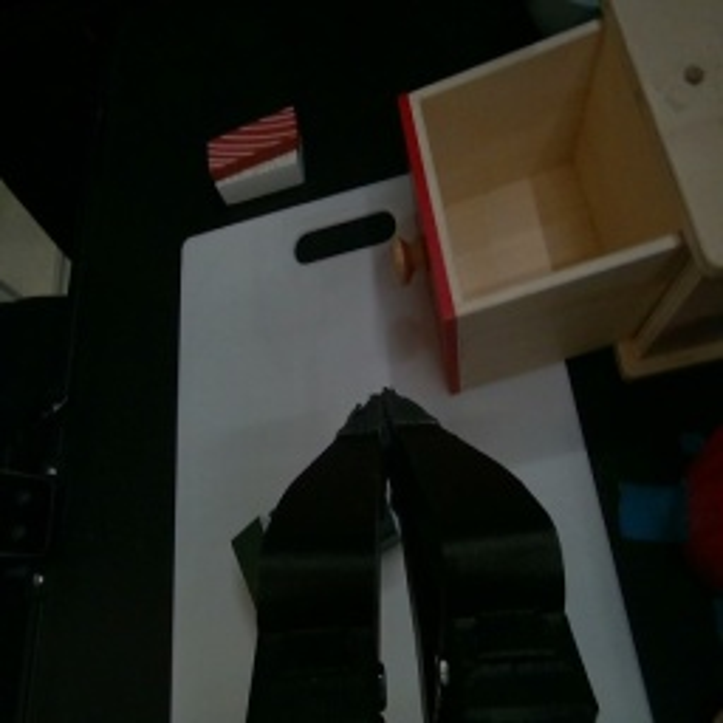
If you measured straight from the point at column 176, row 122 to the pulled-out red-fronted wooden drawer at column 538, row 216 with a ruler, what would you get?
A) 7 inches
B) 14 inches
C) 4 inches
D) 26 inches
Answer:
B)
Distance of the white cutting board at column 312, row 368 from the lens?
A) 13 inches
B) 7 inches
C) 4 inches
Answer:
A)
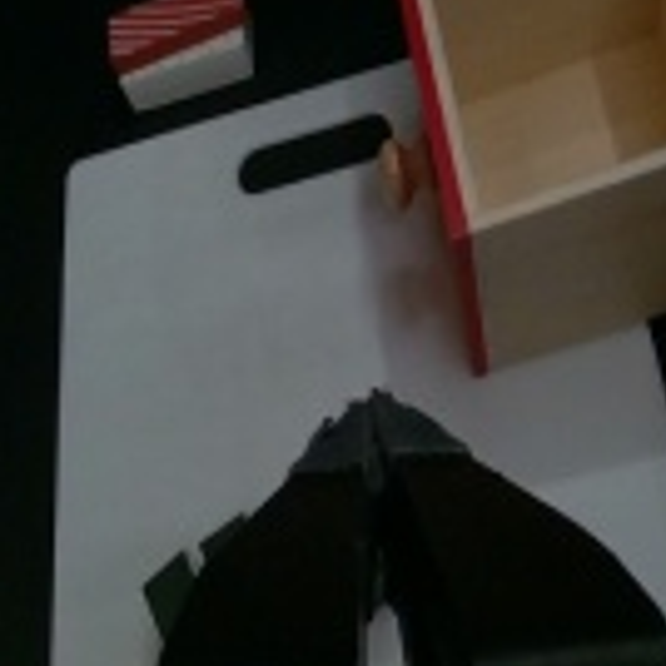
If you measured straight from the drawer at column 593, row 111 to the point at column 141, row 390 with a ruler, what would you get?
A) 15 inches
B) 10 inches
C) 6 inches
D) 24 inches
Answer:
B)
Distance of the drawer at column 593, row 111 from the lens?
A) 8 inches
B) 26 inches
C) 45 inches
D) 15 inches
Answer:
D)
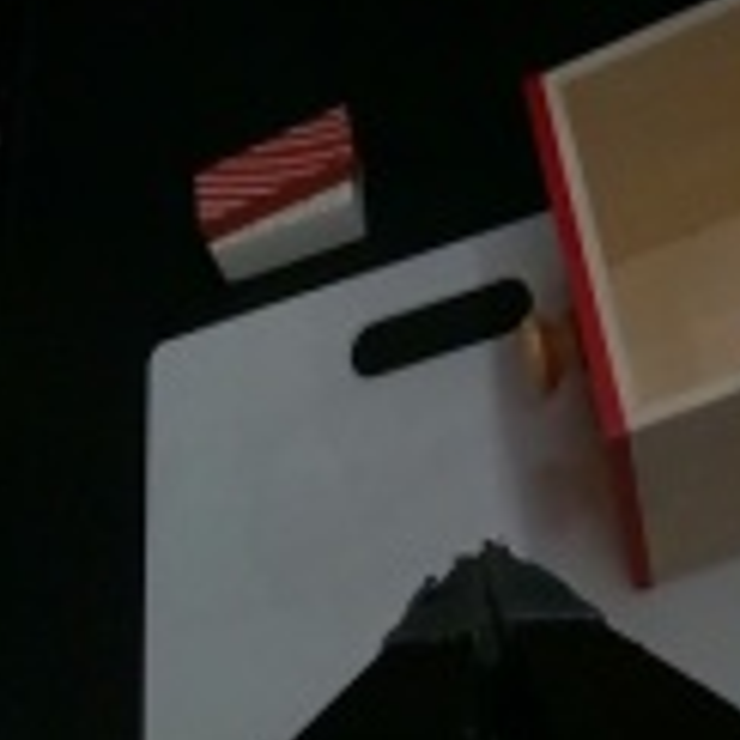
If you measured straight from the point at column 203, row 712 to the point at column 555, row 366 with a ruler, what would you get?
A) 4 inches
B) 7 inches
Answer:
B)
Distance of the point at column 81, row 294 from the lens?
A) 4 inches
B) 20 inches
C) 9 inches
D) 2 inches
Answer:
B)
